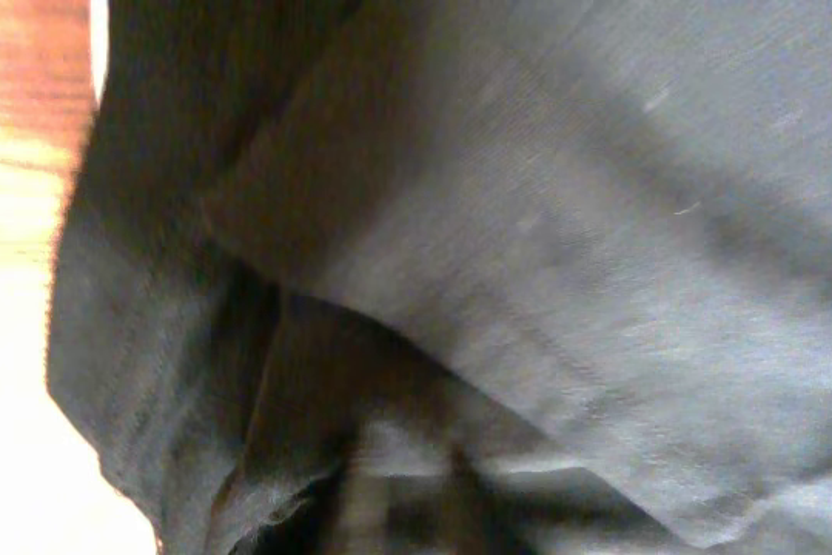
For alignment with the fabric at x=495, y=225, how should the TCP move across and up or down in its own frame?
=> The alignment correction needed for the fabric at x=495, y=225 in the tool frame is 1.7 cm to the right and 4.0 cm up.
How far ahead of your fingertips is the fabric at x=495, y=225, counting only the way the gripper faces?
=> 1.9 cm.
